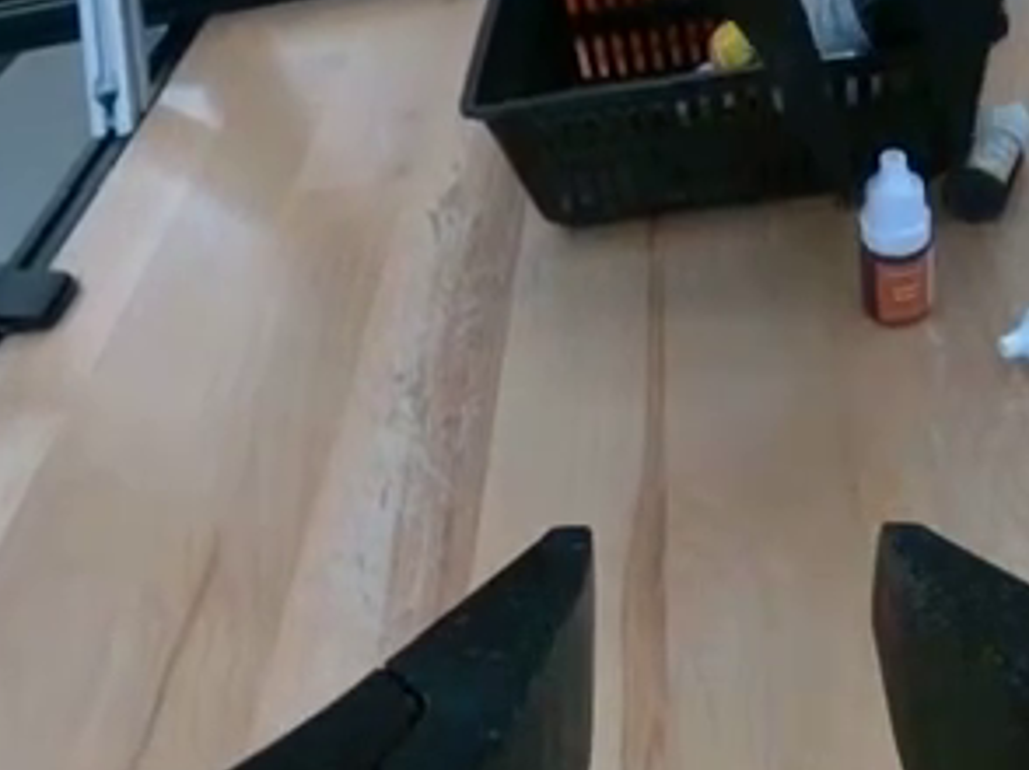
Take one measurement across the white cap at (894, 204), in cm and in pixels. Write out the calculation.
Real span: about 2.7 cm
Endpoints: (894, 152), (894, 257)
Apparent span = 257 - 152 = 105 px
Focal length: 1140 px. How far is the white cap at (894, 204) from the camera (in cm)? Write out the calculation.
Distance from the camera = focal length * real span / apparent span = 1140 * 2.7 / 105 = 29.3 cm
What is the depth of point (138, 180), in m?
0.469
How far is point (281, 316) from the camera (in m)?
0.375
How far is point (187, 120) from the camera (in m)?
0.499
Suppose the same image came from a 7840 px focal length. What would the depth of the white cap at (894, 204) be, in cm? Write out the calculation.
Distance from the camera = focal length * real span / apparent span = 7840 * 2.7 / 105 = 201.6 cm
